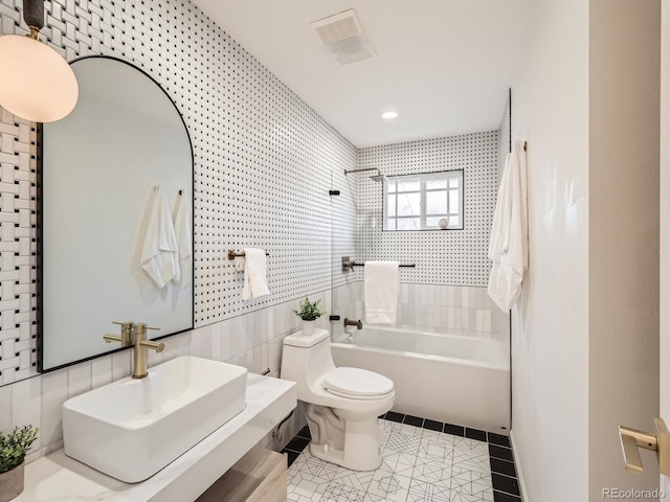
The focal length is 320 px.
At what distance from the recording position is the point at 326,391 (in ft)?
7.10

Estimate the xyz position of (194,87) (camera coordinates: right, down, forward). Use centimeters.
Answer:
(-70, -82, 160)

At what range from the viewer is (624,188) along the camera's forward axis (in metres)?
0.73

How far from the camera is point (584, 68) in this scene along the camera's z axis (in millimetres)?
796

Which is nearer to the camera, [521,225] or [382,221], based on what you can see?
[521,225]

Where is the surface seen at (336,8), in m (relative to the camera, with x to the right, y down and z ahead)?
(0.01, -1.20, 1.59)

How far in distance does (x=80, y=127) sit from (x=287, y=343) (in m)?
1.63

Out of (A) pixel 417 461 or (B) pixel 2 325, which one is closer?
(B) pixel 2 325

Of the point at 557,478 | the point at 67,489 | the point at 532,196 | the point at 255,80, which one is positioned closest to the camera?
the point at 67,489

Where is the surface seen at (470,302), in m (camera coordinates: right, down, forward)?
(1.41, 0.54, 3.35)

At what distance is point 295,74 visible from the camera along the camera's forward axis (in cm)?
221

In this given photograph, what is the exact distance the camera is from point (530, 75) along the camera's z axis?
1574mm

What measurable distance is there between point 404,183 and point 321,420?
2673mm

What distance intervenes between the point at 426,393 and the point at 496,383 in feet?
1.81

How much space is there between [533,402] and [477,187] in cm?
235

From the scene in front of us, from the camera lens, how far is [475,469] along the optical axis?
2104 millimetres

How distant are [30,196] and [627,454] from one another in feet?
5.25

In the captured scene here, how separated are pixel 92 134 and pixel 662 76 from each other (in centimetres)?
158

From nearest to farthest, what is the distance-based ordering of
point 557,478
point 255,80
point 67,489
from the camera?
point 67,489 < point 557,478 < point 255,80

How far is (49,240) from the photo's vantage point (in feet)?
3.46

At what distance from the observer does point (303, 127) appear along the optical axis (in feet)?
8.55

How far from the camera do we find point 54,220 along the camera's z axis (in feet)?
3.51

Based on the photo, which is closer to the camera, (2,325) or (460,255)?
(2,325)
